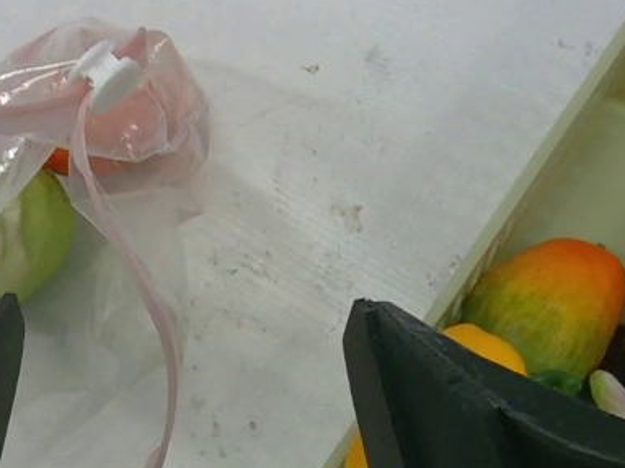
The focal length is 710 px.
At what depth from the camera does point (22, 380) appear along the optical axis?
0.40m

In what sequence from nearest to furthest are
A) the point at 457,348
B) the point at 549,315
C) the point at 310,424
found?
the point at 457,348 → the point at 549,315 → the point at 310,424

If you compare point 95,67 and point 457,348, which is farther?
point 95,67

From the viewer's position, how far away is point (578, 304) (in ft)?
1.08

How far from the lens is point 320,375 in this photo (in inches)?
15.28

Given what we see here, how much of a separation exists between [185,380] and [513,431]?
12.94 inches

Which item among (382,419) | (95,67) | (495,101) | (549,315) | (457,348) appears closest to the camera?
(457,348)

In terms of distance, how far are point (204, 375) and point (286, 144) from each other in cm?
14.3

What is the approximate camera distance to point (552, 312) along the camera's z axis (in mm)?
330

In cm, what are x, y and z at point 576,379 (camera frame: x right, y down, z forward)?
(11.2, 6.3, 32.9)

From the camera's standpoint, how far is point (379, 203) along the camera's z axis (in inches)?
16.09

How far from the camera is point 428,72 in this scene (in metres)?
0.42

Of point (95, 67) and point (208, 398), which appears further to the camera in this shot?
point (208, 398)

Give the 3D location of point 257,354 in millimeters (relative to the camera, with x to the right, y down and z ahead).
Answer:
(-32, 67, 394)

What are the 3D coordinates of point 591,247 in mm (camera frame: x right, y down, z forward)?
(126, 6, 349)

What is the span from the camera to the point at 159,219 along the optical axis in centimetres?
42.0

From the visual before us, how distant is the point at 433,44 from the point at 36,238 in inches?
9.96

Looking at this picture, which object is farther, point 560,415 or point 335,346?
point 335,346

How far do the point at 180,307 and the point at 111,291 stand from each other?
0.146 ft

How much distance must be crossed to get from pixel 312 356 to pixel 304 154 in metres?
0.12

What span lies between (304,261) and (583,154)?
0.16m

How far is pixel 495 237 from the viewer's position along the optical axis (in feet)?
1.04

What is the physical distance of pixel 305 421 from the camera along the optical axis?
1.256 feet
